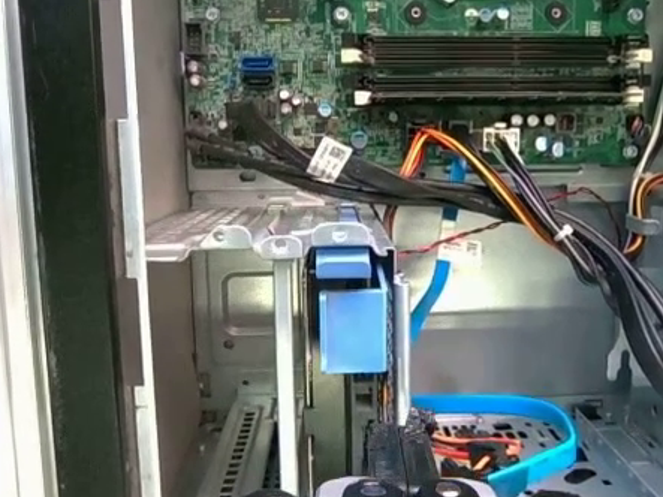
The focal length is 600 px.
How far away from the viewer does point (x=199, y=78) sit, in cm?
29.8
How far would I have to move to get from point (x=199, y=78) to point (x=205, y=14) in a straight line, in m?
0.033
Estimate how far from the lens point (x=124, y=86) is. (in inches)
6.3
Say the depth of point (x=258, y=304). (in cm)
34.2
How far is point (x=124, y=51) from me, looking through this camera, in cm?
16.0
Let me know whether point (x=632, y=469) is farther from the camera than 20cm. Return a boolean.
True
